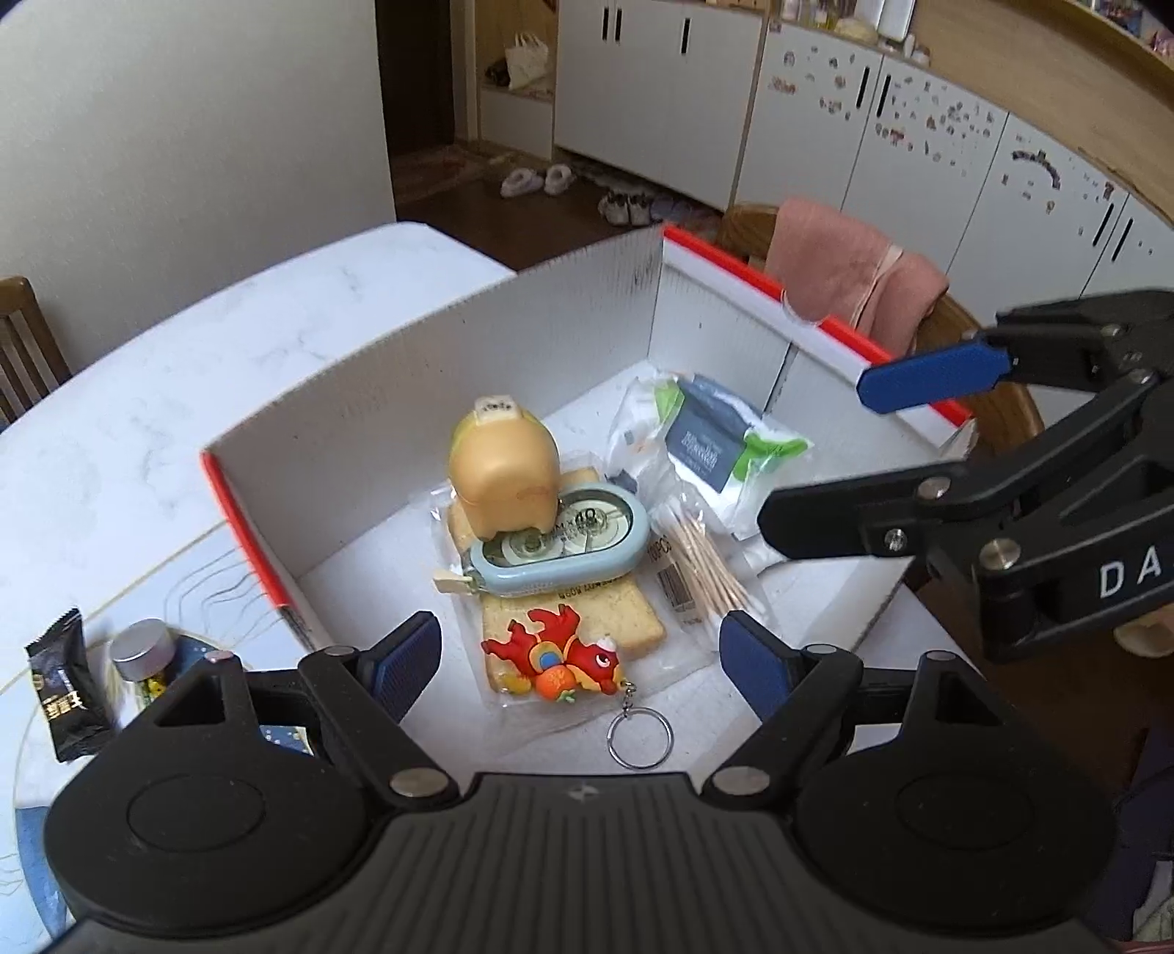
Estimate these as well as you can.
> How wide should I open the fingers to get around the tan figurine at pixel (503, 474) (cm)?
Roughly 4.8 cm
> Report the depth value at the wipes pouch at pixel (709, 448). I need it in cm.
Roughly 27.4 cm
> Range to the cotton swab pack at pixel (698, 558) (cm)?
Roughly 23.8 cm
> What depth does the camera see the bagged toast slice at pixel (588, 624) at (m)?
Roughly 0.240 m
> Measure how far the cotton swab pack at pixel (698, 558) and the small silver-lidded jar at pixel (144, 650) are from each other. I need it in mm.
Roughly 285 mm
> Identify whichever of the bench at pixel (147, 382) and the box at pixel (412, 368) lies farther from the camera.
The bench
